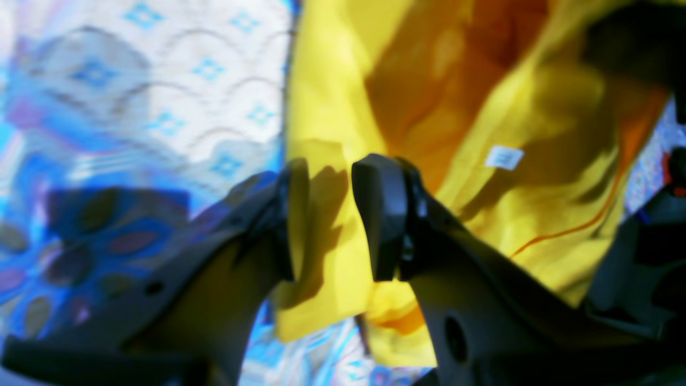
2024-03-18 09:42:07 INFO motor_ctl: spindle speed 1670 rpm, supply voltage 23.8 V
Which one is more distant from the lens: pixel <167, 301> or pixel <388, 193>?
pixel <388, 193>
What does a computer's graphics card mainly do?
It mainly processes and produces the images shown on the screen.
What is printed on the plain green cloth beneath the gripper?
The cloth beneath the gripper is yellow, not green, and no print can be made out on it.
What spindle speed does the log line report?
1670 rpm
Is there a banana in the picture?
No, there is no banana in view.
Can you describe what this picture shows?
A blurry close-up shows two dark gripper jaws over a crumpled piece of cloth, which lies on a brightly patterned surface.
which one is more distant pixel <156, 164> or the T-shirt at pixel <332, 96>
the T-shirt at pixel <332, 96>
